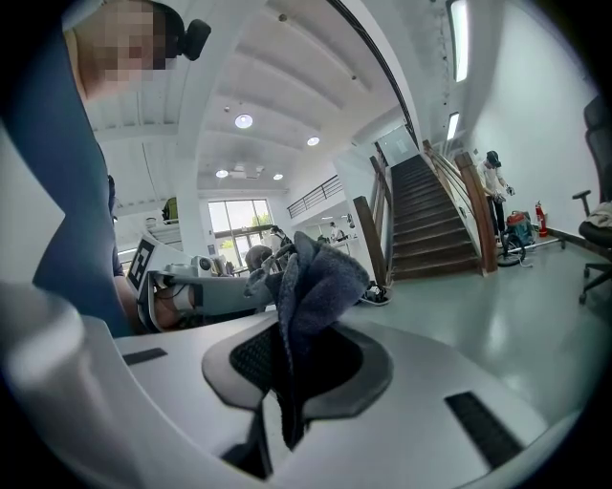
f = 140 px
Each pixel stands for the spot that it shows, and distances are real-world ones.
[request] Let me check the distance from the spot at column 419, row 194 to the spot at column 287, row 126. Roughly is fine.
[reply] 5.7 m.
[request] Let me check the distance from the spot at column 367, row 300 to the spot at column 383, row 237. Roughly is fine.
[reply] 1.3 m.
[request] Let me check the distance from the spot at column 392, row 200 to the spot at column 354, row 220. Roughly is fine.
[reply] 2.0 m.
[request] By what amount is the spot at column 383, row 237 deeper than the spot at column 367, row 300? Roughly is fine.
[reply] 0.9 m.
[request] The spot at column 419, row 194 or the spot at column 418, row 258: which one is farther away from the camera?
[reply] The spot at column 419, row 194.
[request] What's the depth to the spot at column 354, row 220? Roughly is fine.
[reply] 2.0 m.
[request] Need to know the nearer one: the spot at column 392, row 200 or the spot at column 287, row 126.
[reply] The spot at column 392, row 200.
